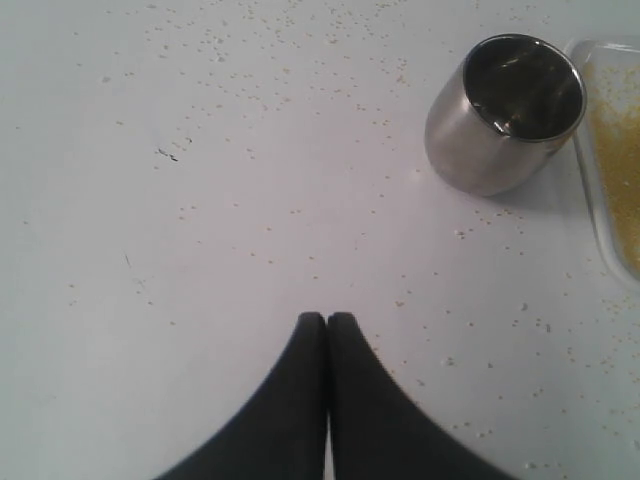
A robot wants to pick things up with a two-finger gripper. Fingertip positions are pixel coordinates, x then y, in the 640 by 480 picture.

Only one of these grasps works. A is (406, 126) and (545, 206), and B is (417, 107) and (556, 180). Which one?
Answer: B

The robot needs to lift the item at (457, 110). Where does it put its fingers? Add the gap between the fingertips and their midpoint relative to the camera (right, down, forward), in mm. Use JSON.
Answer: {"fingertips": [[434, 75], [569, 165]], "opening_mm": 90, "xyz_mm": [102, -56, 279]}

